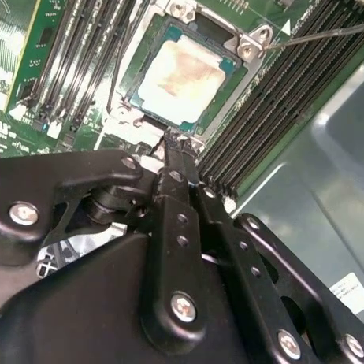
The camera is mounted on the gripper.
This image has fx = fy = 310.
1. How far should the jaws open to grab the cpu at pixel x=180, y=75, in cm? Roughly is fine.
around 4 centimetres
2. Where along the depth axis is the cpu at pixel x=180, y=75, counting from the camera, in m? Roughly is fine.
around 0.19 metres
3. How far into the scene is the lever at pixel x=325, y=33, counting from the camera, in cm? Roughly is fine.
around 17 centimetres
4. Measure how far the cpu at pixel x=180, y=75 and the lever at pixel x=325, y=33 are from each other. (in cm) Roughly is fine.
around 8 centimetres
